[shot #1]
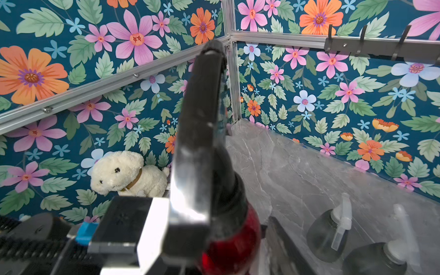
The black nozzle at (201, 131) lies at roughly 48 millimetres from the camera.
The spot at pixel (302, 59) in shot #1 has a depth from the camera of 565 millimetres.
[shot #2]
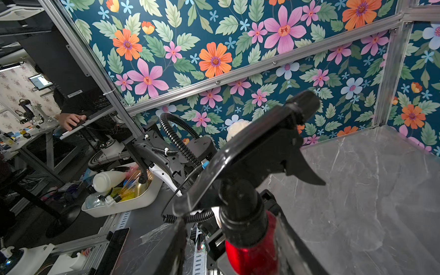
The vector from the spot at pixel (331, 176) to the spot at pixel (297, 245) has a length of 656 millimetres.
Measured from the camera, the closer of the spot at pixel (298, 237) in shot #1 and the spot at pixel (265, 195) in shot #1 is the spot at pixel (298, 237) in shot #1.
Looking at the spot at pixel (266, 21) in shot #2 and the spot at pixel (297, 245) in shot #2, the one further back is the spot at pixel (266, 21) in shot #2.
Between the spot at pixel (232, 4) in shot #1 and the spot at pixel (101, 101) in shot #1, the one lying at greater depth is the spot at pixel (232, 4) in shot #1.
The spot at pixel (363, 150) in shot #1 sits 568 millimetres from the camera.
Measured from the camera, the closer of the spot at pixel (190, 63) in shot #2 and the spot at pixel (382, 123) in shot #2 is the spot at pixel (190, 63) in shot #2.
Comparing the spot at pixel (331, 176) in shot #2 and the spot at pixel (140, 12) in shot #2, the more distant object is the spot at pixel (331, 176) in shot #2.
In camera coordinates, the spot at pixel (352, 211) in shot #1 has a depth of 499 millimetres.
